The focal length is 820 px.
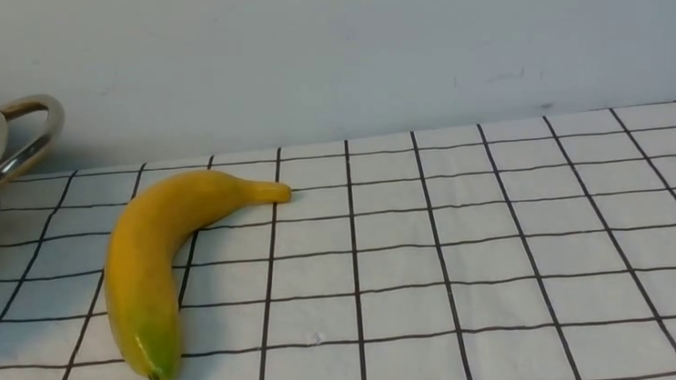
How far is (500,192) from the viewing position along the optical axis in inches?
19.93

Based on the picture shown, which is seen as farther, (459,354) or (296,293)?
(296,293)

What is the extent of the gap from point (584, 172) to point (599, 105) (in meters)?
0.10

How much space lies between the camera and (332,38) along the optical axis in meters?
0.56

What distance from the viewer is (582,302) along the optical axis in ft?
1.33

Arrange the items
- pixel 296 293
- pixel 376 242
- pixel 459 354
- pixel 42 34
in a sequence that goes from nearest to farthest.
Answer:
pixel 459 354 < pixel 296 293 < pixel 376 242 < pixel 42 34

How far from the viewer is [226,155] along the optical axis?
0.59 m

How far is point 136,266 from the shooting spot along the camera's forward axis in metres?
0.41

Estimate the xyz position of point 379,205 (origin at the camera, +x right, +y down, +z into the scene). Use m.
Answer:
(0.026, 0.010, 0.504)

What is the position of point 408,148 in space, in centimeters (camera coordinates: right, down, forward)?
(4.8, -2.8, 56.9)

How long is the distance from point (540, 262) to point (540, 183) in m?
0.09

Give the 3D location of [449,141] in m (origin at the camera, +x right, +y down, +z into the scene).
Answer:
(0.078, -0.034, 0.575)

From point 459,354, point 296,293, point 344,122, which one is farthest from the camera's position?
point 344,122

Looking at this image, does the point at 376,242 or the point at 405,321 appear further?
the point at 376,242

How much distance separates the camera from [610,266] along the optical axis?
42.8 centimetres

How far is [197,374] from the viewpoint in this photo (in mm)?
383

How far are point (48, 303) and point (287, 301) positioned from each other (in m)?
0.13

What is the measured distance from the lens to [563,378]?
1.181 ft

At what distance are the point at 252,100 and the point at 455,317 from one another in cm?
24.5

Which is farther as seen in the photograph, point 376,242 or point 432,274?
point 376,242

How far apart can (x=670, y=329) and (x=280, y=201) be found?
0.24 m

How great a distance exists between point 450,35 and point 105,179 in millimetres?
255

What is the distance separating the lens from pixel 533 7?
0.55 metres
